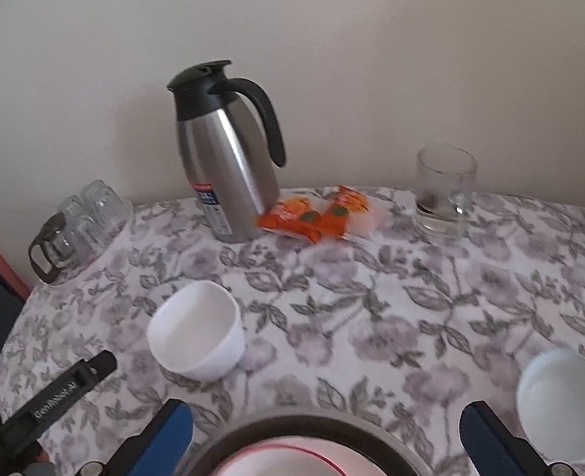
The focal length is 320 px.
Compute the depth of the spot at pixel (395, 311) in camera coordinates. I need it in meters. About 0.352 meters from the camera.
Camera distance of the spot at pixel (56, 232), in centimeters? That's 56.1 centimeters.
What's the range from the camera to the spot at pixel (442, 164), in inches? I'd say 15.0 inches.
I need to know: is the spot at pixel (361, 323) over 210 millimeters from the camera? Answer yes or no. Yes.
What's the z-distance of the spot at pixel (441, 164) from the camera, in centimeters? 38.0 centimeters or so.
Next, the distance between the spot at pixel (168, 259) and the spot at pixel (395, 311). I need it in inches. Around 14.9 inches, point to point.
